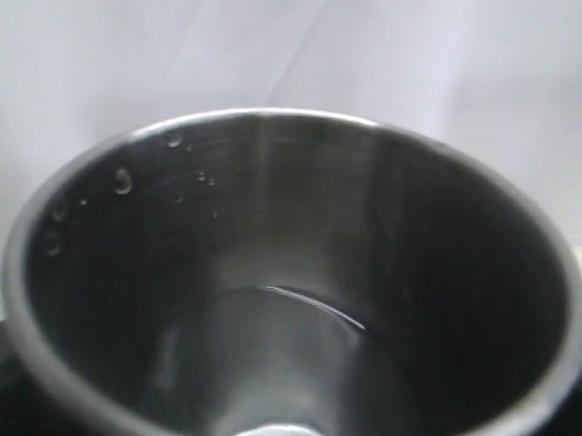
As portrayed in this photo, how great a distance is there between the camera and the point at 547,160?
0.929 feet

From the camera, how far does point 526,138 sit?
27.0 centimetres

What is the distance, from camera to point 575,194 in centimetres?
30.7

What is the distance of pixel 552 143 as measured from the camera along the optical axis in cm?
27.6

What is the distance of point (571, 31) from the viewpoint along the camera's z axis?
23.5cm

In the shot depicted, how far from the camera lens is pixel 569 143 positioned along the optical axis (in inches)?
11.01

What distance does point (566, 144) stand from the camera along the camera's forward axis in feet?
0.919

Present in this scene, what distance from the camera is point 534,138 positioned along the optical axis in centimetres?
27.1
